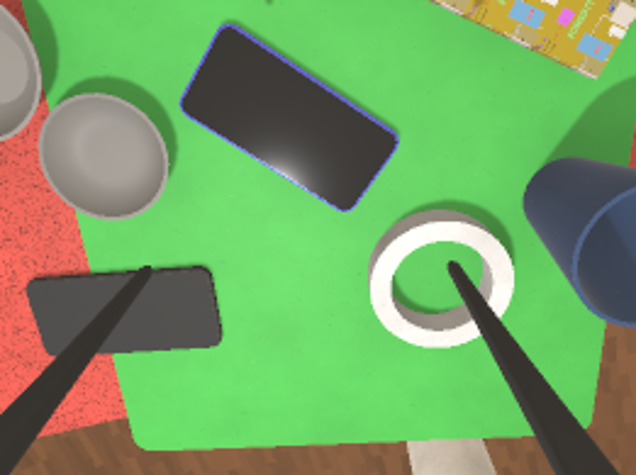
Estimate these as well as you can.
Tell me the distance from the camera to the point at (393, 261). Use cm. Roughly is fine. 35 cm.
Depth estimate for the point at (352, 235), please. Use cm. Roughly is fine. 37 cm.
Could you check if the bowl at pixel (103, 157) is closer to the camera than 20 cm? No.
what's the real distance the point at (352, 235) to the phone at pixel (286, 118)
Use cm. Roughly is fine. 10 cm.
